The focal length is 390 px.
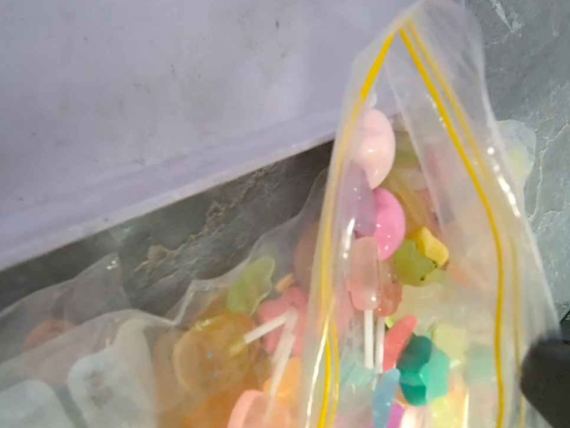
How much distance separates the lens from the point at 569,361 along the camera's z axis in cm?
7.8

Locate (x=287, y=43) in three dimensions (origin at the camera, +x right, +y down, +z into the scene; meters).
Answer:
(0.001, -0.053, 0.140)

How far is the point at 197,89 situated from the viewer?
0.121m

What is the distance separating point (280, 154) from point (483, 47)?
152 millimetres

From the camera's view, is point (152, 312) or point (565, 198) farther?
point (565, 198)

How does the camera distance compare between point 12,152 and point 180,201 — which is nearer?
point 12,152

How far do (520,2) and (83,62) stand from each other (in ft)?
0.810

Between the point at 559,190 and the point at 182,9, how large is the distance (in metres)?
0.294

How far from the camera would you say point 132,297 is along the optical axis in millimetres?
112

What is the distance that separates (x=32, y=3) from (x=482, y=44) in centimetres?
20.8

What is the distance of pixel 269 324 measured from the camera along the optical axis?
0.393ft

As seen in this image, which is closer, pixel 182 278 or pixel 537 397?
pixel 537 397

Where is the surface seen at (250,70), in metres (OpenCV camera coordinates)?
(-0.011, -0.042, 0.131)

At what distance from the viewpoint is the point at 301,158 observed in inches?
5.71

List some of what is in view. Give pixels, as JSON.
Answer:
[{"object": "candies", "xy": [421, 372]}]

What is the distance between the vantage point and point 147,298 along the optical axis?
0.376ft

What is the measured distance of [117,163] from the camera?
107mm

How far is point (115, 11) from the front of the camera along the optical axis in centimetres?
10.6
